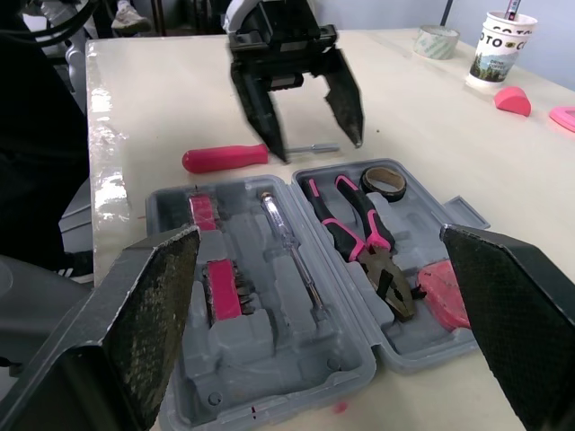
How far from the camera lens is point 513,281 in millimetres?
70

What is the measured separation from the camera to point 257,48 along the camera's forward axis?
0.773ft

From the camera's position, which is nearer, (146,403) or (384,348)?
(146,403)

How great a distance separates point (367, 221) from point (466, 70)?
0.550 m

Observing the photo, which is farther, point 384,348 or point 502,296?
point 384,348

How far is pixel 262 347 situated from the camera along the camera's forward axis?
0.210 meters

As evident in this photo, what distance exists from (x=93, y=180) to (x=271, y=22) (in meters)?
0.232

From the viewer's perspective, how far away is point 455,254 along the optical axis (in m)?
0.096

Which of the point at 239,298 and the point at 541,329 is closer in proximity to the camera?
the point at 541,329

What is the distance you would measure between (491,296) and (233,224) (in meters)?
0.240

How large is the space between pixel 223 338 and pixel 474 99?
55.7 centimetres

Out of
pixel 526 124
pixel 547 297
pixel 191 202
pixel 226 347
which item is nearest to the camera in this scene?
pixel 547 297

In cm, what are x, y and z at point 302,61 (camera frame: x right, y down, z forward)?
(0.9, -11.0, 25.2)

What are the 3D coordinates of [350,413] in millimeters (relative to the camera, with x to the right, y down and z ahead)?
(34, 111, 193)

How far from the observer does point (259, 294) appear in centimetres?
24.5

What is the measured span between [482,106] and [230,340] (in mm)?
534

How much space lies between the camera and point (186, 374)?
20.1 centimetres

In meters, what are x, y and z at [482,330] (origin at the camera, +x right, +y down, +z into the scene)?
(0.046, 0.027, 0.082)

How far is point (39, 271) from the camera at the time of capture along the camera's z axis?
0.351m

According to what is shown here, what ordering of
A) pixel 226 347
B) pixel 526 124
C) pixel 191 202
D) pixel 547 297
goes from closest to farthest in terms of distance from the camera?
pixel 547 297 < pixel 226 347 < pixel 191 202 < pixel 526 124

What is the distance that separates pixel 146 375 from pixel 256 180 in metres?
0.251

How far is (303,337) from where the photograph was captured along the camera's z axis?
8.58 inches

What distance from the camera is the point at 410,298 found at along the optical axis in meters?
0.237
